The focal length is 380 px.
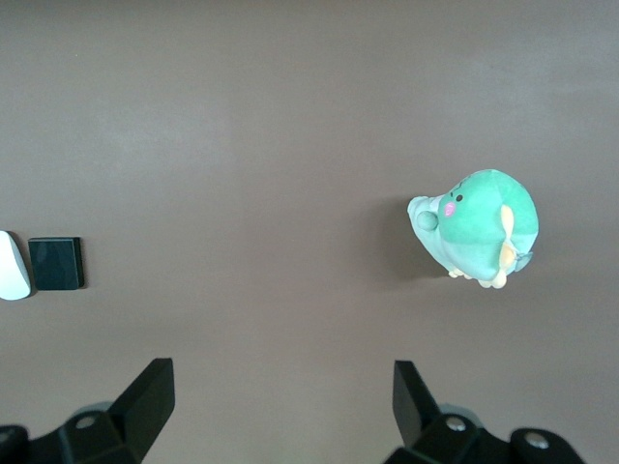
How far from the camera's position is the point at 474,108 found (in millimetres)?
545

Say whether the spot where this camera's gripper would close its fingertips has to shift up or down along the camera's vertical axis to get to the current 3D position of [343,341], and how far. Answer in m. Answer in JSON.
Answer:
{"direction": "down", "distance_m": 0.116}

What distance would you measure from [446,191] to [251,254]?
1.029 feet

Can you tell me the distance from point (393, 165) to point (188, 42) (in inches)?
13.79

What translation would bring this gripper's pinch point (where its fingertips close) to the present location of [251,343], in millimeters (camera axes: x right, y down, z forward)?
(-87, 121, 449)

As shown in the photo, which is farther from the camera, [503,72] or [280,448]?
[280,448]

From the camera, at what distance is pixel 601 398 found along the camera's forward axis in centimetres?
61.3

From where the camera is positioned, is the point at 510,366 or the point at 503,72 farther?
the point at 510,366

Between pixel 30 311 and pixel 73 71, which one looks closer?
pixel 73 71

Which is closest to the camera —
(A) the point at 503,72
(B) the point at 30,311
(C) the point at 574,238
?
(A) the point at 503,72

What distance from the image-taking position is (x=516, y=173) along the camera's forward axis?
55.8cm

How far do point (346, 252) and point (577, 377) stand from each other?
0.435m

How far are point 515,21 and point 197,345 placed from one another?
27.00 inches

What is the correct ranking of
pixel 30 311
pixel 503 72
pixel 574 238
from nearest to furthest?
pixel 503 72
pixel 574 238
pixel 30 311

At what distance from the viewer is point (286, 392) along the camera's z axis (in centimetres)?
62.6

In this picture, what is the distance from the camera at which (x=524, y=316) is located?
1.949ft

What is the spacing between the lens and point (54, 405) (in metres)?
0.640

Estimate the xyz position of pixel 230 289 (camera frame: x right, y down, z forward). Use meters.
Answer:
(-0.130, 0.090, 0.599)

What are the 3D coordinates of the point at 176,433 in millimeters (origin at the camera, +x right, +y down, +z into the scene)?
(-235, 347, 643)

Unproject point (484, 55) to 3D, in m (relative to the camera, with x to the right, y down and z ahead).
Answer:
(0.247, -0.256, 0.533)

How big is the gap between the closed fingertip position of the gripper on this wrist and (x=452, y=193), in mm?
333

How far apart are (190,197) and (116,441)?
50.3 centimetres

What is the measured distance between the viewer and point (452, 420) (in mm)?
105

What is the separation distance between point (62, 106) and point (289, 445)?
25.85 inches

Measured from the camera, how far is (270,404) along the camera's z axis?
630 millimetres

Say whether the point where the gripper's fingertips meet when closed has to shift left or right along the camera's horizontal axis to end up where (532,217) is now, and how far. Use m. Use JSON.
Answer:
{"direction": "right", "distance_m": 0.243}

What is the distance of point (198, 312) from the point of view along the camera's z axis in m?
0.607
